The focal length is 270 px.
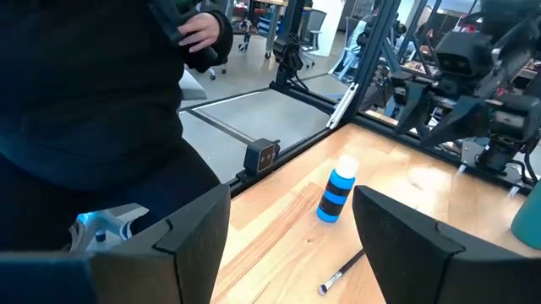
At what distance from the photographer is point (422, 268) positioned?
6.7cm

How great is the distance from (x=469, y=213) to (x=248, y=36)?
4.829 meters

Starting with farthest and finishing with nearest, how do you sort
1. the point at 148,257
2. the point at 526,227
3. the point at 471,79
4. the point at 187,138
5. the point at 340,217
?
1. the point at 187,138
2. the point at 526,227
3. the point at 340,217
4. the point at 471,79
5. the point at 148,257

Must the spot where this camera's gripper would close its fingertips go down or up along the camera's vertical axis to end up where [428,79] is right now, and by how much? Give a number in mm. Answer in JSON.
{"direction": "up", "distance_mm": 120}

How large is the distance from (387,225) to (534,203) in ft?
1.771

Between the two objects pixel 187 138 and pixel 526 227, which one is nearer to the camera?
pixel 526 227

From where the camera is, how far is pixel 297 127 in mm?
2727

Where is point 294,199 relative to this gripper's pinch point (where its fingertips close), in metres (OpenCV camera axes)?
(0.030, 0.060, 0.326)

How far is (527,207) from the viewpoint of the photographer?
455 millimetres

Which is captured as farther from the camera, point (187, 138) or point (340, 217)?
point (187, 138)

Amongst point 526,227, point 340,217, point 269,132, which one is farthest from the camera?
point 269,132

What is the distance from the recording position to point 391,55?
2.260 ft

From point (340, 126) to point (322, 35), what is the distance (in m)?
4.684

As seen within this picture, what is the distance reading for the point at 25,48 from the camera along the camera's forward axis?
0.320 metres

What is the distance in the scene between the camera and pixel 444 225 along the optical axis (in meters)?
0.072

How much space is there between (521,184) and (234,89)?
3.092m

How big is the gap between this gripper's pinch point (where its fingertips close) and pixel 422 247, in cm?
5.1

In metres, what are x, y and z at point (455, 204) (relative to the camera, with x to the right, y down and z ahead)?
(0.356, 0.104, 0.520)

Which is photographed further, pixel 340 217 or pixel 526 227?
pixel 526 227

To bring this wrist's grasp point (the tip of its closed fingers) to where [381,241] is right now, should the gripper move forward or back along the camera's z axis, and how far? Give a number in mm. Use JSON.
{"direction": "back", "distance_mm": 24}

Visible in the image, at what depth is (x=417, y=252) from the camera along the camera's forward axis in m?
0.068

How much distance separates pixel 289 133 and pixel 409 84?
2169 mm

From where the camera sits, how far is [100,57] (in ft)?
1.234

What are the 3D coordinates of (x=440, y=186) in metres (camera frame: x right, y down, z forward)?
(0.360, 0.075, 0.571)

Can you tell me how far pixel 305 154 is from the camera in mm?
577

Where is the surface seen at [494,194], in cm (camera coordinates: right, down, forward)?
(49.0, 9.6, 59.0)

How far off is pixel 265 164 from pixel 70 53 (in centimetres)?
31.2
